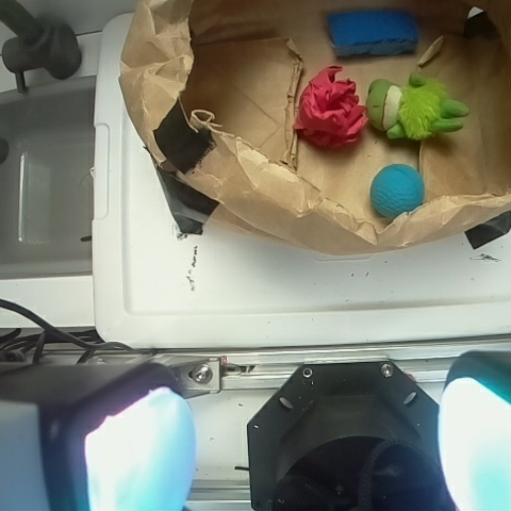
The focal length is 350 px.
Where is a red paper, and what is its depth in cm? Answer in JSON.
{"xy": [331, 105], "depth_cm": 24.5}
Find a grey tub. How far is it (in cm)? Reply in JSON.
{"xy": [31, 203], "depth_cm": 36.7}
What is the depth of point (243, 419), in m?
0.29
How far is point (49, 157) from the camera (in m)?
0.37
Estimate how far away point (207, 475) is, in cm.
29.1
